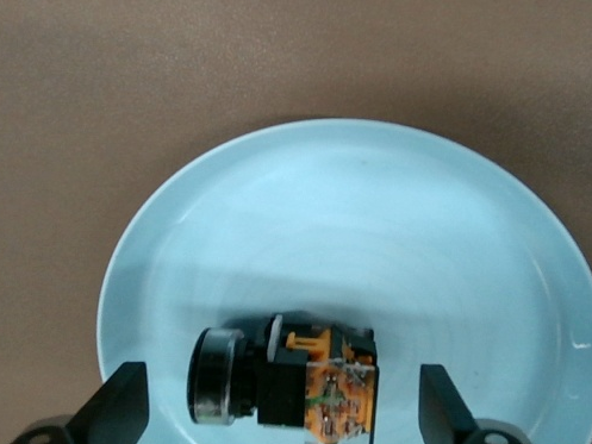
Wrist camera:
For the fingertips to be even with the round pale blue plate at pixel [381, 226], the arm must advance 0.9cm.
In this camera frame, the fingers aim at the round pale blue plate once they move up.
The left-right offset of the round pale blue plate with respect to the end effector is 3.6cm to the right.
